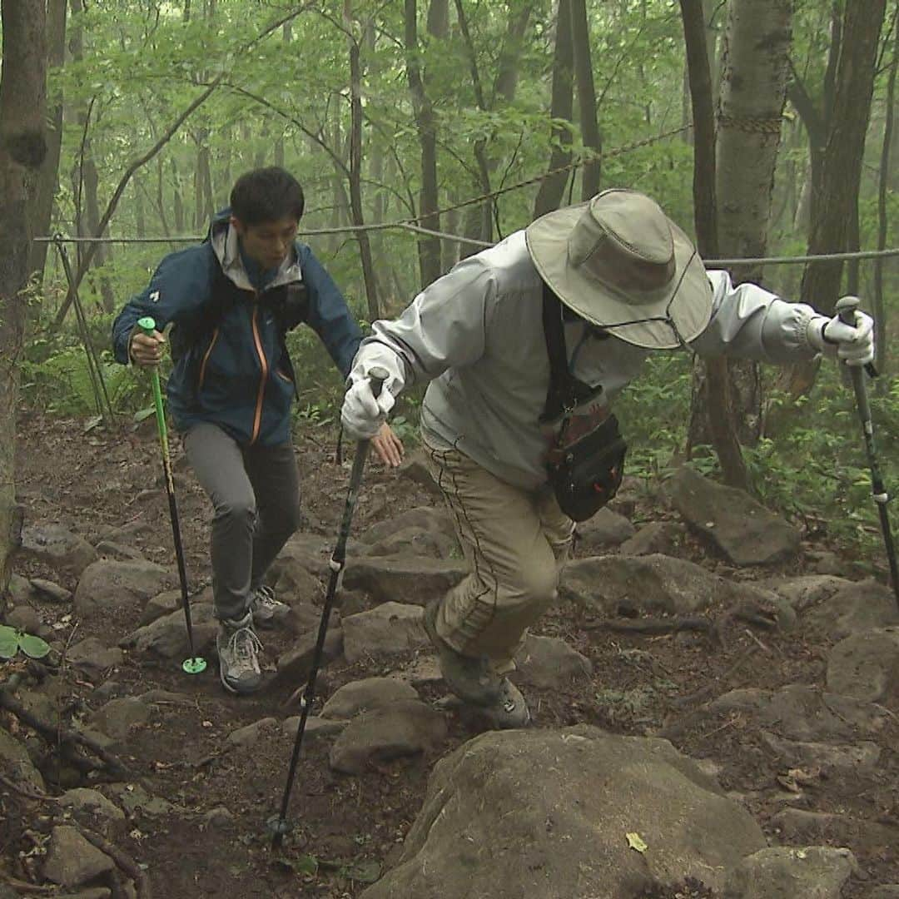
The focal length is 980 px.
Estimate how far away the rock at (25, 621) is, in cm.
452.7
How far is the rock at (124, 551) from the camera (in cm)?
622.7
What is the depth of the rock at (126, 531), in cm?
682.0
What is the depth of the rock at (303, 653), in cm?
443.0
